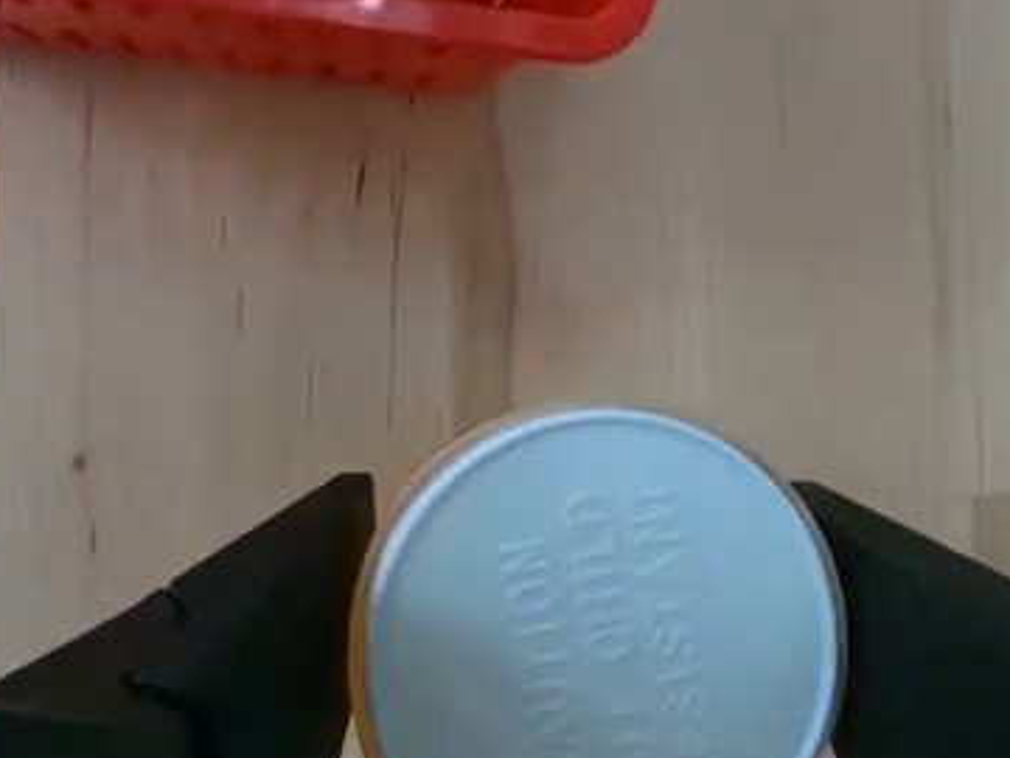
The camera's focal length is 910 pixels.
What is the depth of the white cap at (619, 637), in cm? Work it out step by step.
Actual span ≈ 4.4 cm
Edge pixels: (360, 637), (843, 637)
Span in the image = 843 - 360 = 483 px
Distance from the camera = focal length * actual span / span in the image = 910 * 4.4 / 483 = 8.3 cm
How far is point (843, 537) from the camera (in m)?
0.090
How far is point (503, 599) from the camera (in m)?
0.081
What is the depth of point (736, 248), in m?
0.157
